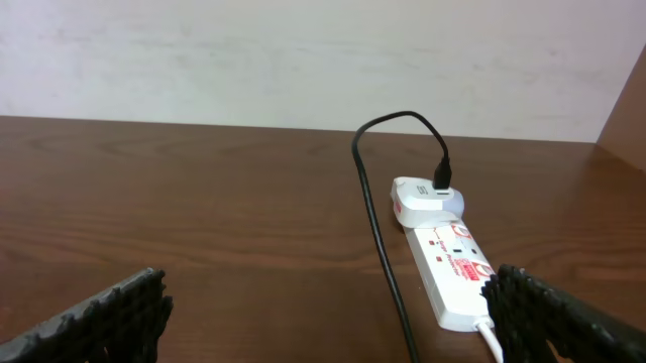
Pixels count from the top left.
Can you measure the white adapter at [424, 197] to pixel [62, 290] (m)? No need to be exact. Best guess: 0.35 meters.
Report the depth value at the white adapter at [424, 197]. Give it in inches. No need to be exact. Looks like 13 inches.
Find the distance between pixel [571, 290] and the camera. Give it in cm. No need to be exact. Depth: 32 centimeters.
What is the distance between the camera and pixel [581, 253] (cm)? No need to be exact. The camera is 36 centimeters from pixel [581, 253].
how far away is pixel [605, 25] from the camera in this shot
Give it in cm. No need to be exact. Pixel [605, 25] sits about 54 centimeters away.
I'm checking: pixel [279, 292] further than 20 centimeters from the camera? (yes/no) yes
